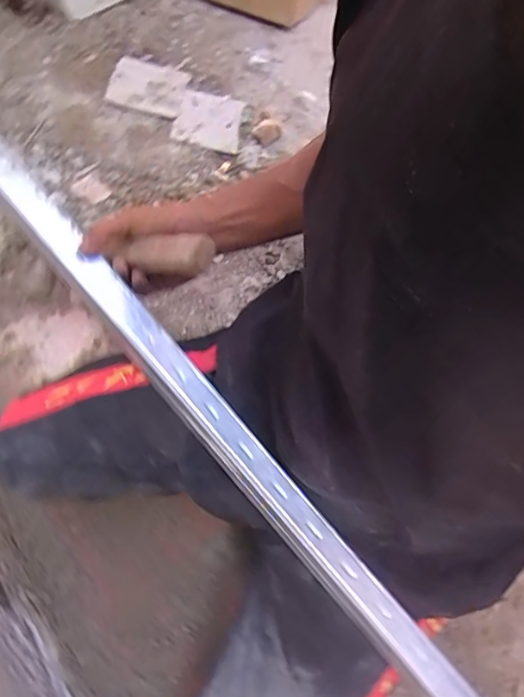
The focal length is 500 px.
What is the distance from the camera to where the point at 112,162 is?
1.06 metres

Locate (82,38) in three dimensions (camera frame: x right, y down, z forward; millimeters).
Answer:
(-433, -749, 1209)

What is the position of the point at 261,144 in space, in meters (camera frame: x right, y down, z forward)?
(-0.001, -0.462, 1.133)

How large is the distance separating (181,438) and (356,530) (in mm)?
190

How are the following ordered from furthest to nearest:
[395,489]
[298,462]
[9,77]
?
[9,77]
[298,462]
[395,489]

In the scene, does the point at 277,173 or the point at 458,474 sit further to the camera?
the point at 277,173

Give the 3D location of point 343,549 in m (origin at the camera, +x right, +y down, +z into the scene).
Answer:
(0.076, 0.187, 0.467)

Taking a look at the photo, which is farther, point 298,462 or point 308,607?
point 308,607

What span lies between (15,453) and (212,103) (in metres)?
0.95

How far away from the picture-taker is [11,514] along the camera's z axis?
0.70m

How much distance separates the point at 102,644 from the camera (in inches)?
25.19

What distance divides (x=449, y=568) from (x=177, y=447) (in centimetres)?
28.6

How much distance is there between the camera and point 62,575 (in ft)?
2.20

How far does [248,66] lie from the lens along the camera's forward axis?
1.24 m

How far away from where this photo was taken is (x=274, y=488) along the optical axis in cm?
46.3

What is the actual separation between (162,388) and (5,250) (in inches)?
25.07

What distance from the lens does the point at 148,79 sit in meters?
1.17

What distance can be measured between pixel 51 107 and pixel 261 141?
462mm

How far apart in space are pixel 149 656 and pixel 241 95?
1.15m

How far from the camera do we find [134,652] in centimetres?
63.7

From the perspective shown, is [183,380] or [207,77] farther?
[207,77]

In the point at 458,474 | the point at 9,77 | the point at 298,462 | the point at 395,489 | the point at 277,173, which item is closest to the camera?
the point at 458,474

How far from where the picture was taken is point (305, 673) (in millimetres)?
488
